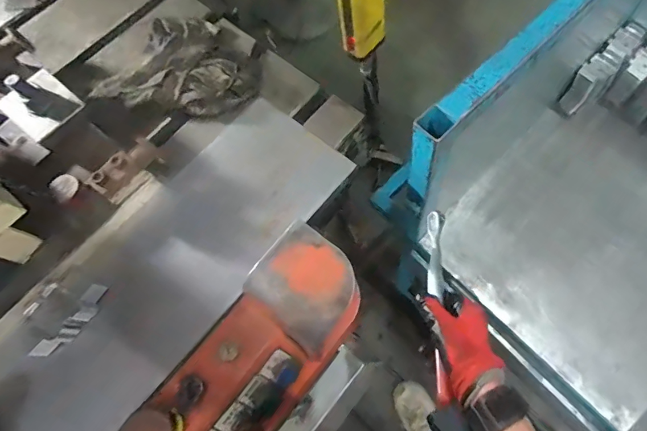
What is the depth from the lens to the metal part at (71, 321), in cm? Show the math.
Opposite edges: (106, 286), (41, 357)
True span parallel to the image plane ≈ 12.1 cm
Span in pixels = √((106 − 41)² + (357 − 286)²) = 96 px
Focal length ≈ 430 px
Distance = focal length × true span / span in pixels = 430 × 12.1 / 96 = 54.2 cm
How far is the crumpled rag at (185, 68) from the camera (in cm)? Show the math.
Opposite edges: (105, 78), (248, 103)
True span parallel to the image plane ≈ 22.8 cm
Span in pixels = √((248 − 105)² + (103 − 78)²) = 145 px
Distance = focal length × true span / span in pixels = 430 × 22.8 / 145 = 67.6 cm
